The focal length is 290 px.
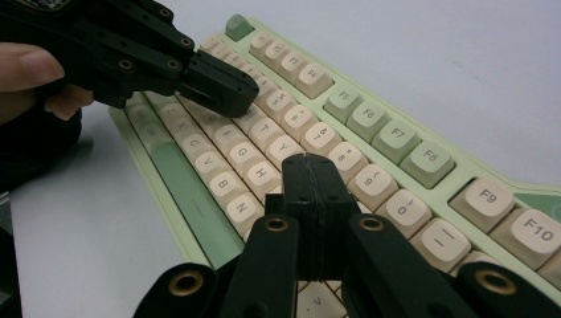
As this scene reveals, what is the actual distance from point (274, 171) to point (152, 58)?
3.27 inches

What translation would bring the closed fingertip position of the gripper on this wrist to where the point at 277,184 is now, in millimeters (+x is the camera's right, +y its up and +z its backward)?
(-10, -7, -37)

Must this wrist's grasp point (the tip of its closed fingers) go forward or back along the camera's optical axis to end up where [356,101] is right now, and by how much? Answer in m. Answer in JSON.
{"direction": "forward", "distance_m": 0.049}

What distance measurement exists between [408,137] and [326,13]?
0.648 ft

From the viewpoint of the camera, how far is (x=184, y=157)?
0.18 meters

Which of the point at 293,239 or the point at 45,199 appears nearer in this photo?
the point at 293,239

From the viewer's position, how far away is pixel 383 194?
13.2 cm

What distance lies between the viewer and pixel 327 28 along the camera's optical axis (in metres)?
0.27

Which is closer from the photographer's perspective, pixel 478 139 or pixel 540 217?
pixel 540 217

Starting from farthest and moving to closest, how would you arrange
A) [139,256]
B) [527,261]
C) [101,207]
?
1. [101,207]
2. [139,256]
3. [527,261]

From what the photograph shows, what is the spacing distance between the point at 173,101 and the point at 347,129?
0.407ft

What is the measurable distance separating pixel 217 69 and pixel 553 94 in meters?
0.21

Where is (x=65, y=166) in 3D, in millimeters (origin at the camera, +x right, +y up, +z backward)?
(-171, -6, -227)

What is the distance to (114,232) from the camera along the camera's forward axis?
185mm

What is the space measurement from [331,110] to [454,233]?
0.09 metres

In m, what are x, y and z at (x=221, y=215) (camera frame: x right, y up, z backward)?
(-0.030, -0.030, -0.150)

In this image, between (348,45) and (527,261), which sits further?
(348,45)

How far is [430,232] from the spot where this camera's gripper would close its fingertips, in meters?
0.06

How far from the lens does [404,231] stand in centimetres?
12.4

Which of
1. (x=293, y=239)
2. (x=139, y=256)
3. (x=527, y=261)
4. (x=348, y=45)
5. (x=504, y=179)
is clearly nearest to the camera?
(x=293, y=239)

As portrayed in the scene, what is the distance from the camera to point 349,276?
2.65 inches

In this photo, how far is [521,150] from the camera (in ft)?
0.55

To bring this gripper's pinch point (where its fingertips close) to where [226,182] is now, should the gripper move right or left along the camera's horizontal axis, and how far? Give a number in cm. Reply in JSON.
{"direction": "left", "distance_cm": 3.8}

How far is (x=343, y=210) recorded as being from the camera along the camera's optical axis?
0.229ft

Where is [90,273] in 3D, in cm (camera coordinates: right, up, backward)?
(-11.4, -6.9, -17.2)

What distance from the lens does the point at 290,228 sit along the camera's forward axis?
64mm

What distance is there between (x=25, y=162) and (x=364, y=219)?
23.9 cm
